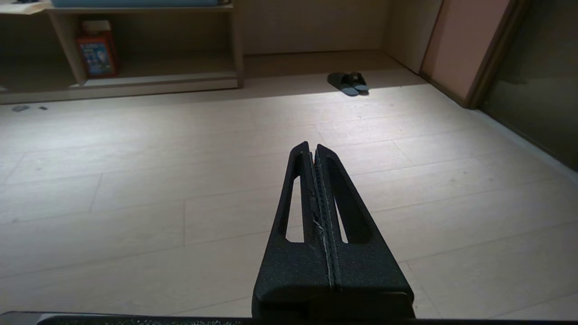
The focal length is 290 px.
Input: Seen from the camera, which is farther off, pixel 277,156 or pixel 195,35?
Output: It would be pixel 195,35.
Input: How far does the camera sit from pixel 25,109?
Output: That's 1.38m.
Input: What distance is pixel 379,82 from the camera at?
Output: Pixel 379,82 sits about 1.84m away.
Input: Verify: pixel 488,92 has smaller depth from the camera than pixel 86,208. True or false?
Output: false
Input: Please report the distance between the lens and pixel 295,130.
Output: Approximately 1.37m.
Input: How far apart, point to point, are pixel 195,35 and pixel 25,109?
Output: It comes to 1.00m.
